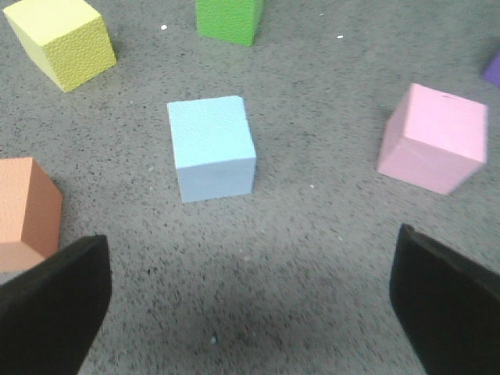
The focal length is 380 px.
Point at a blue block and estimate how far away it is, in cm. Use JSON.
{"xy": [214, 151], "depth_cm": 27.8}
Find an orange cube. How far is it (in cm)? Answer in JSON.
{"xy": [30, 197], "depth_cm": 25.6}
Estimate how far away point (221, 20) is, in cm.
39.7
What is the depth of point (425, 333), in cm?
8.5
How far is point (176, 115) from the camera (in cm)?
29.2
